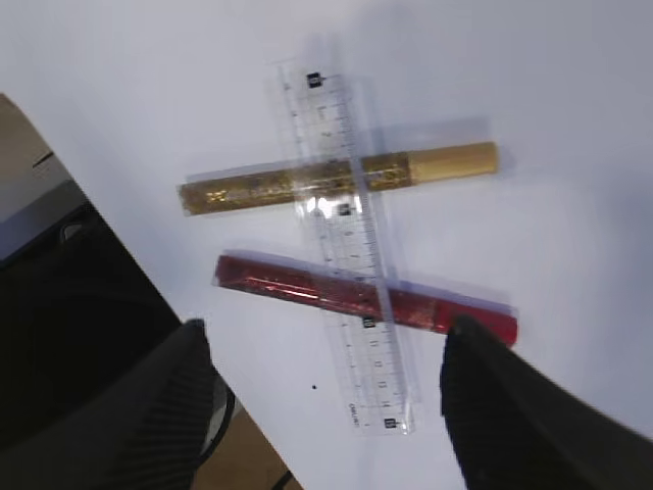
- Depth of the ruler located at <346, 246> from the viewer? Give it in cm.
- 20.8 centimetres
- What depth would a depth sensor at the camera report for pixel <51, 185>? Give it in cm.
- 62.7 centimetres
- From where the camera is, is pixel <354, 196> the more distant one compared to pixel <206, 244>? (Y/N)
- N
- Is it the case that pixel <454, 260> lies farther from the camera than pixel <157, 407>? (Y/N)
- Y
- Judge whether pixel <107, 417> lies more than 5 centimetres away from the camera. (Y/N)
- Y
